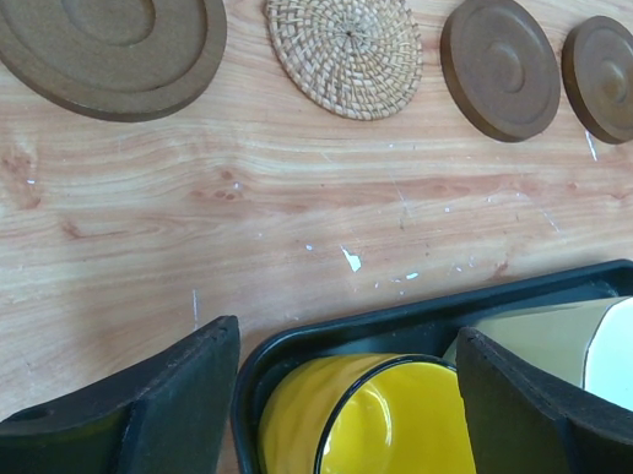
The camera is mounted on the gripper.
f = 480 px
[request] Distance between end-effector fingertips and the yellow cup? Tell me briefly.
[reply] 13.2 cm, roughly.
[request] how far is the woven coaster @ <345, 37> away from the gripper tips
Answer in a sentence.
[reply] The gap is 21.4 cm.
